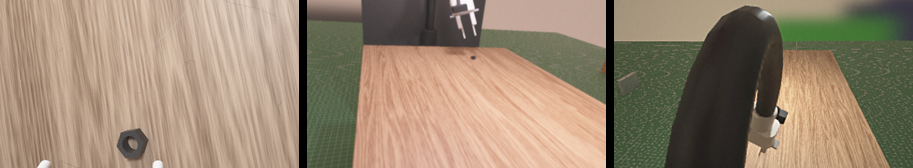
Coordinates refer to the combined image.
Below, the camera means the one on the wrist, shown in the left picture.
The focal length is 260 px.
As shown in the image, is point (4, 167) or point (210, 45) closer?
point (210, 45)

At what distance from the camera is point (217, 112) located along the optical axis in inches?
7.03

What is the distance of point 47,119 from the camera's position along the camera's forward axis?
0.757 ft

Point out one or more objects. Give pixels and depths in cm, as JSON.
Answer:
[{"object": "nut", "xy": [126, 146], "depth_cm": 19.8}]

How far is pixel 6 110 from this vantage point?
0.810 feet

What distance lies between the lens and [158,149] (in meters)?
0.194

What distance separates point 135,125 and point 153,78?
3.9cm

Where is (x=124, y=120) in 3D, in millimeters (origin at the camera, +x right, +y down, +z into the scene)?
(-20, 28, 204)

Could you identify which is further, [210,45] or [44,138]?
[44,138]

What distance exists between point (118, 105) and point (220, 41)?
9.1 cm

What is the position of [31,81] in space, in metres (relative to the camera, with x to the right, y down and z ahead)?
(-0.103, -0.002, 0.236)

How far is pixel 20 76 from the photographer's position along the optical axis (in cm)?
24.1

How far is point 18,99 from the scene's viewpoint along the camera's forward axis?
0.242 m

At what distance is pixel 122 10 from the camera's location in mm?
204

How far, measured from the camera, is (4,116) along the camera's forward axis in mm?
248

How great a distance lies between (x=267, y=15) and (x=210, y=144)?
95 millimetres

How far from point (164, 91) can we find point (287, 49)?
8.8 centimetres
